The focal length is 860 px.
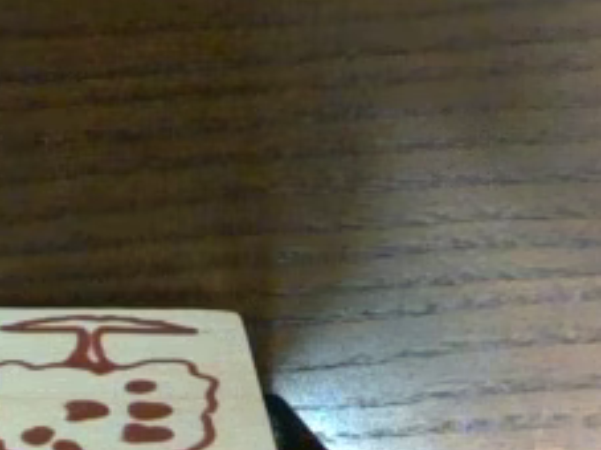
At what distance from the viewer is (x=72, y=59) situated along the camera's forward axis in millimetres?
80

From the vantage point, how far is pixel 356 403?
0.338ft

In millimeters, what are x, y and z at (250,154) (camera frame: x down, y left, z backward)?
(-7, 5, -88)

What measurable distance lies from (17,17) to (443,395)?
0.206 ft

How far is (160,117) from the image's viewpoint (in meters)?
0.09

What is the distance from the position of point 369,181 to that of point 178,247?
0.81 inches

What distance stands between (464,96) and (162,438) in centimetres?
4.4

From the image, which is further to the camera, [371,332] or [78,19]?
[371,332]

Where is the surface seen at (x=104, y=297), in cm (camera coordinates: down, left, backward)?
(0.8, 2.1, -9.2)

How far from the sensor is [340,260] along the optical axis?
95 millimetres

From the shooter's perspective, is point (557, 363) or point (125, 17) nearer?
point (125, 17)

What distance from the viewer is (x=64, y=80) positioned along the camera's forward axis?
0.08 metres

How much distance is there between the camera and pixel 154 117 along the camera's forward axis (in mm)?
85

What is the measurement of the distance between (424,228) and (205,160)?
0.079 feet

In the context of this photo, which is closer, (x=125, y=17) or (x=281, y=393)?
(x=125, y=17)

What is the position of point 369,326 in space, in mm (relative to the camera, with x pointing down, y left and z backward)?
(11, -7, -99)

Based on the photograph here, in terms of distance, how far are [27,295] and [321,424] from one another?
37 mm

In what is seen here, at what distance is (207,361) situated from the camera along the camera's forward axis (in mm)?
90

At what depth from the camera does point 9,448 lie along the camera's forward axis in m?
0.07

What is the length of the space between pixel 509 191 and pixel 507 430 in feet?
0.10

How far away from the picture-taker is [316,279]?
9.5 centimetres
